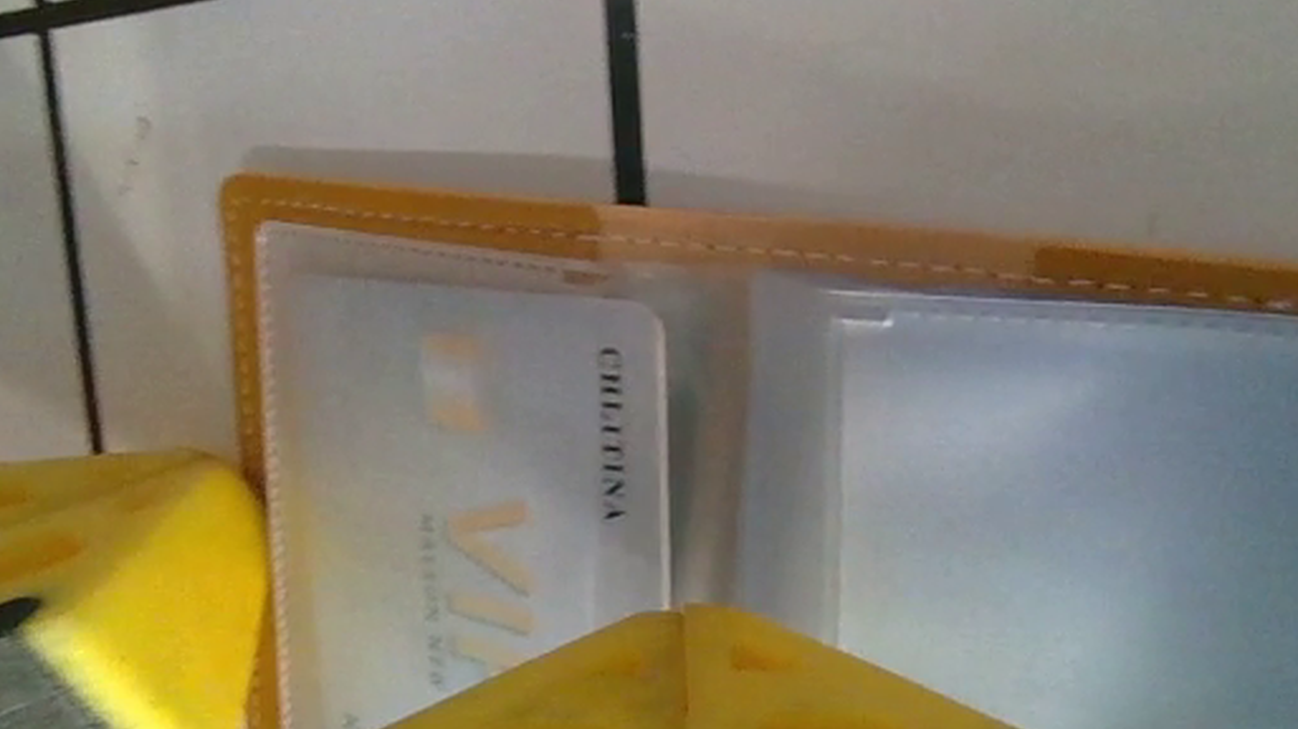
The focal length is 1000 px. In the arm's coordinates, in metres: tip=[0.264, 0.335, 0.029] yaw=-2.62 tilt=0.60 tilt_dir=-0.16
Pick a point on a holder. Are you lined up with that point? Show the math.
Holder: at (864, 246)
Spot straight below the gripper: (751, 604)
Offset right in the picture ≈ 0.012 m
Offset up in the picture ≈ 0.038 m
Picture right, in the arm's axes = (cos(yaw), sin(yaw)) = (cos(-2.62), sin(-2.62)) = (-0.867, -0.498)
Picture up, in the arm's axes = (-sin(yaw), cos(yaw)) = (0.498, -0.867)
Move = offset right · picture right + offset up · picture up = 0.012 · (-0.867, -0.498) + 0.038 · (0.498, -0.867) = (0.009, -0.039) m
New position = tip + move = (0.264, 0.335) + (0.009, -0.039) = (0.273, 0.296) m
Length of the move = √(0.009² + (-0.039)²) = 0.040 m
Lined up (within 0.02 m)? 0.040 ≥ 0.02, so no
